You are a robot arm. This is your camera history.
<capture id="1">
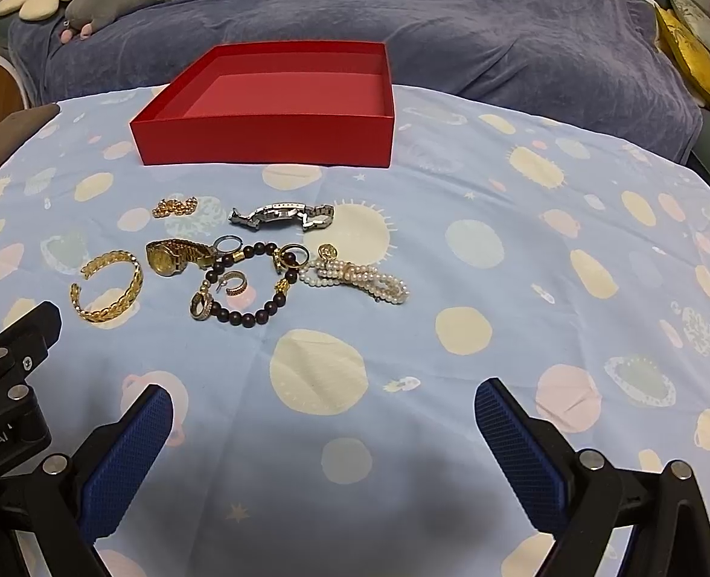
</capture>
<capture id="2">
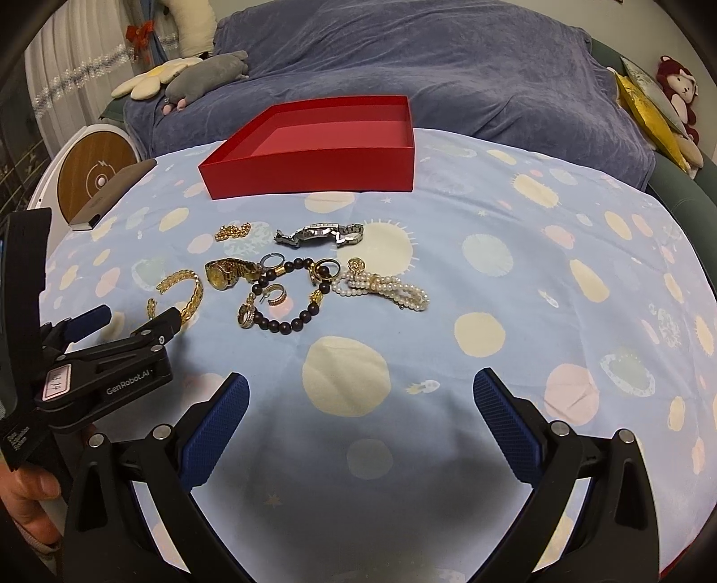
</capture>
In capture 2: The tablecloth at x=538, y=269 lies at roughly 19.6 cm from the camera.
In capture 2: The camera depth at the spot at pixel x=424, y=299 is 17.6 cm.
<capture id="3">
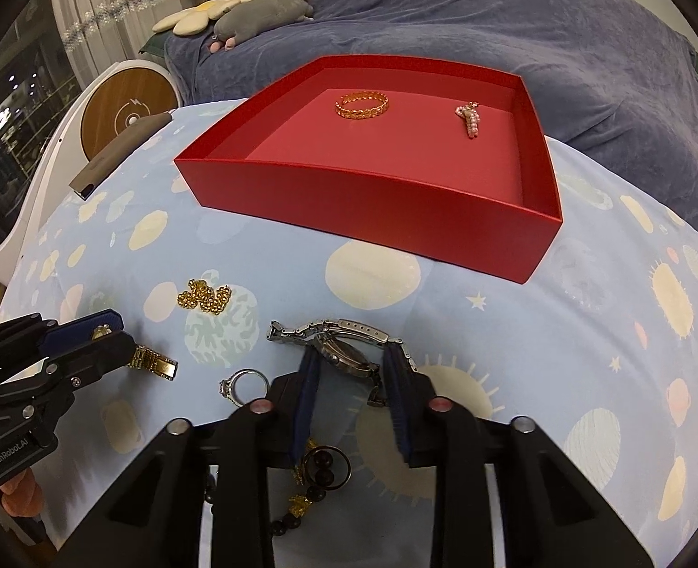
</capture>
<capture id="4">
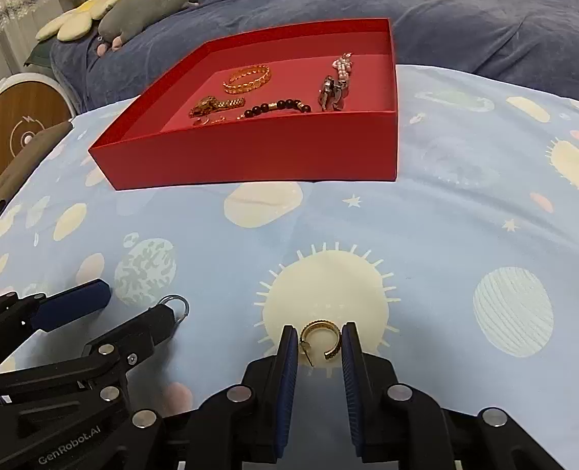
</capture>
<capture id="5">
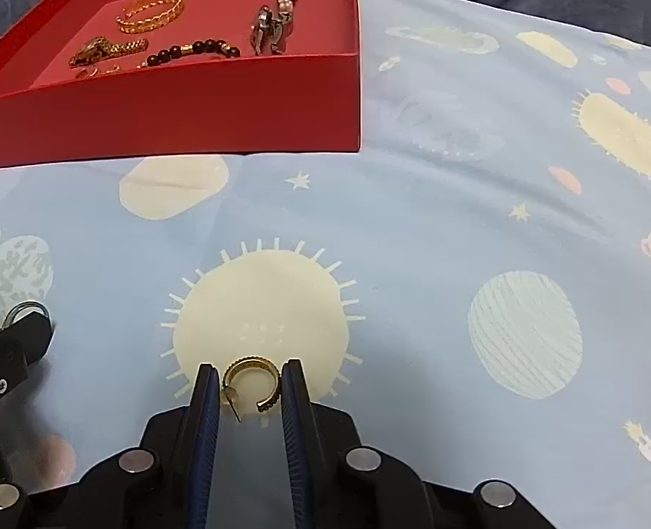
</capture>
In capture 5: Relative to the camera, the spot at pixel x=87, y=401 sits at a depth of 13.2 cm.
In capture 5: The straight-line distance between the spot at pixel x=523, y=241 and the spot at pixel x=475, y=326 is 4.4 cm.
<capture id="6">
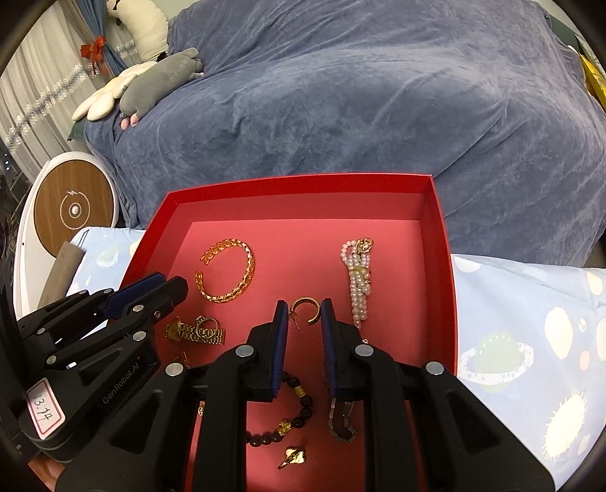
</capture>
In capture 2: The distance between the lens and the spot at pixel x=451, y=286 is 19.2 cm.
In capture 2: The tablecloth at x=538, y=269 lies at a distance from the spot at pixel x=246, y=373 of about 23.6 cm.
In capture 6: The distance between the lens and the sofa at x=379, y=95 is 40.7 cm.
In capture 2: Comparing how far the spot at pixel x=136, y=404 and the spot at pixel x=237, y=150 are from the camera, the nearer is the spot at pixel x=136, y=404.
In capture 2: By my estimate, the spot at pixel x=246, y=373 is 16.0 cm from the camera.
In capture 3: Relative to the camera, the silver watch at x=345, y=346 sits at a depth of 12.7 cm.
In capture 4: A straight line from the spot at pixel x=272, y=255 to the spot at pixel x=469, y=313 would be 10.6 cm long.
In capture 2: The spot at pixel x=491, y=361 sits 15.4 cm from the camera.
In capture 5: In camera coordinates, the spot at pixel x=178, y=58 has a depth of 25.5 cm.
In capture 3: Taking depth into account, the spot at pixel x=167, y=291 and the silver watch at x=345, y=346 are 12.6 cm apart.
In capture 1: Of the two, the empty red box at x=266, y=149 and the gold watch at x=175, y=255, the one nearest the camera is the gold watch.
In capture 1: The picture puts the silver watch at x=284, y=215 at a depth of 25.2 cm.
